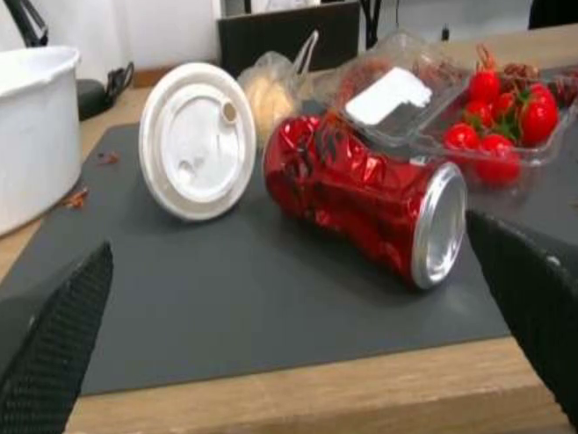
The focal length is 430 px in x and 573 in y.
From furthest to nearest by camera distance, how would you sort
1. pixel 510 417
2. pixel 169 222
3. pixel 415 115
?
pixel 415 115 > pixel 169 222 > pixel 510 417

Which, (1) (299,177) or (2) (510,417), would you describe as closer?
(2) (510,417)

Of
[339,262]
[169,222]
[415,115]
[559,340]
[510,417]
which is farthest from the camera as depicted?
[415,115]

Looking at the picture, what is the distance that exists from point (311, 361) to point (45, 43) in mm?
578

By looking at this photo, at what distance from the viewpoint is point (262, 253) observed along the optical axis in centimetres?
29.5

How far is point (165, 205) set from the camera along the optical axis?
314mm

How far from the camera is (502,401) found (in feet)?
0.661

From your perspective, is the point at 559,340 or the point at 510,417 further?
the point at 510,417

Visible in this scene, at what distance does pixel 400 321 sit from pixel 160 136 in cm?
18.4

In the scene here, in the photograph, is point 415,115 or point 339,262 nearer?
point 339,262

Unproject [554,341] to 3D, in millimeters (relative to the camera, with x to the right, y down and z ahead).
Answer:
(53, 19, 92)

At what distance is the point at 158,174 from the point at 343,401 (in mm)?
182

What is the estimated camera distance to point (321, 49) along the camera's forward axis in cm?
70.6

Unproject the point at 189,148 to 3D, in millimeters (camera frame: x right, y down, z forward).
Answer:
(-73, -37, 310)

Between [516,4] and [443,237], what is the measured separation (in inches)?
128.12

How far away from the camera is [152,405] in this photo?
20.1cm

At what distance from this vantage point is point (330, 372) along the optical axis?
212mm

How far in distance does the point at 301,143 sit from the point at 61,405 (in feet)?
0.776

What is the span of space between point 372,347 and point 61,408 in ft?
0.533

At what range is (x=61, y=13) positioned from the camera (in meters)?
0.718

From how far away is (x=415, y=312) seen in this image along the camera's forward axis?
0.241 m

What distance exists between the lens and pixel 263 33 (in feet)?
2.206

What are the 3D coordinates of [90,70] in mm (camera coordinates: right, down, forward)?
(-362, -199, 752)
